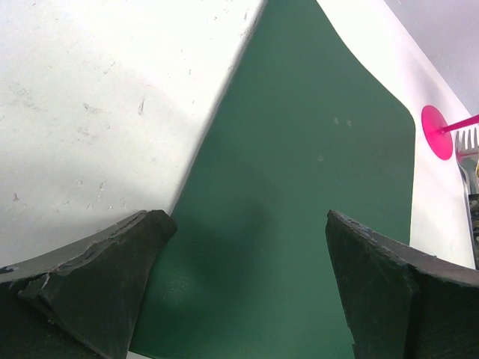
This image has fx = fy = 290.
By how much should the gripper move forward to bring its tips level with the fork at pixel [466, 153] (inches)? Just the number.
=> 7.8
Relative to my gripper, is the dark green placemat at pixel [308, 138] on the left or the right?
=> right
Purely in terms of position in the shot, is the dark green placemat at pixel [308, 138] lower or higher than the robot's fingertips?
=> higher
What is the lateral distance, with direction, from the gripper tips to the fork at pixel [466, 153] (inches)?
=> right 11.8
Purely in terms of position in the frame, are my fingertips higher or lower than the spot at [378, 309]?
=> higher
